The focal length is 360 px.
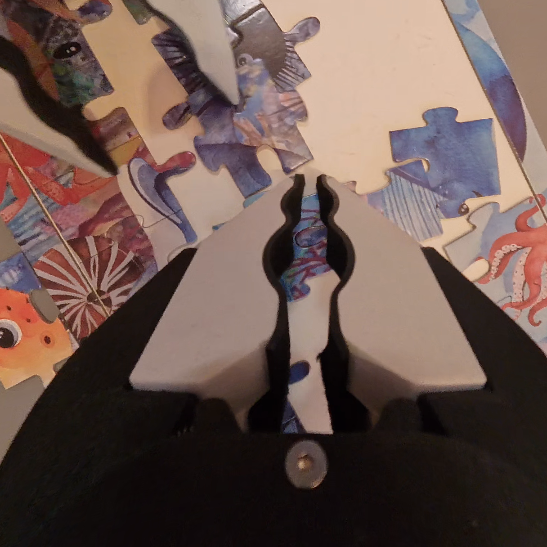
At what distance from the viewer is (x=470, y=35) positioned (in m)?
0.133

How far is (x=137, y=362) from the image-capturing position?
0.073 m

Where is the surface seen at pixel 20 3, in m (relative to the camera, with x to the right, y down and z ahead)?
(-0.098, -0.107, 0.136)

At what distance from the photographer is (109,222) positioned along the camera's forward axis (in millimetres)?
156

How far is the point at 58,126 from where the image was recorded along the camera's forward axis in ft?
0.385

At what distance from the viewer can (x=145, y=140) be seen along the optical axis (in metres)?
0.148

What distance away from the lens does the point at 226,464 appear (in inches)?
2.18

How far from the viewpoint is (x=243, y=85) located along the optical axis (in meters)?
0.142

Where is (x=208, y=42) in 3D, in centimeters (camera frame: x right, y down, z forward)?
(-2.1, -7.4, 10.7)

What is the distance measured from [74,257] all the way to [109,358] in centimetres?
10.2

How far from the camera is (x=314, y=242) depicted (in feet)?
0.511

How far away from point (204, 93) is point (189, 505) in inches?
5.46

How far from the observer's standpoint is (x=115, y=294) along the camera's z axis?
16.3 centimetres

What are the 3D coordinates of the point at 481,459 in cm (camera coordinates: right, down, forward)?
(2.9, 2.5, 5.2)
